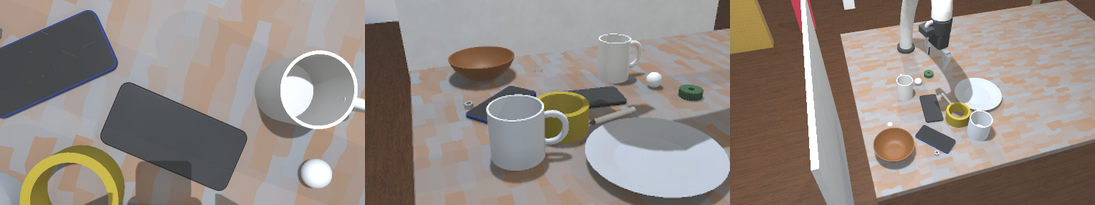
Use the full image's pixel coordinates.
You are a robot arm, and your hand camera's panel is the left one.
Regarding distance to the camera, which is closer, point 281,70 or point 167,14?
point 281,70

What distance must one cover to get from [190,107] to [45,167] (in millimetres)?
162

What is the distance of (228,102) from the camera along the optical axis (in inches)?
15.20

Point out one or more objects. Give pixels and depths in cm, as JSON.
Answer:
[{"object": "mug", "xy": [310, 90], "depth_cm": 38.5}, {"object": "ball", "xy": [316, 173], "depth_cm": 36.1}, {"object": "phone", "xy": [173, 136], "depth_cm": 37.6}]

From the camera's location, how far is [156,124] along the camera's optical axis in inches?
14.78

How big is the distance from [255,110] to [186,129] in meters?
0.08

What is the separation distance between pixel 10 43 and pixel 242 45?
0.25 meters

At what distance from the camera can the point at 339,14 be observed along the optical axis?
38.9 centimetres

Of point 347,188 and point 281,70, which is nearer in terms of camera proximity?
point 281,70

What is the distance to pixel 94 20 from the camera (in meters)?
0.37

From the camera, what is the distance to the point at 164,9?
0.38m

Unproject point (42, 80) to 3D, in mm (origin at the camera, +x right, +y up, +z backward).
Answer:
(-151, 24, -369)

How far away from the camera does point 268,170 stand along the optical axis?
390mm

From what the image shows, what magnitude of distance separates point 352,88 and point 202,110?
152 millimetres

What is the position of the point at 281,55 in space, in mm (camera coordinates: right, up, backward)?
(112, 52, -387)

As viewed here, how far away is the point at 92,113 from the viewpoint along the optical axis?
38.0 cm

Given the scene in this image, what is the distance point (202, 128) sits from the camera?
377 millimetres
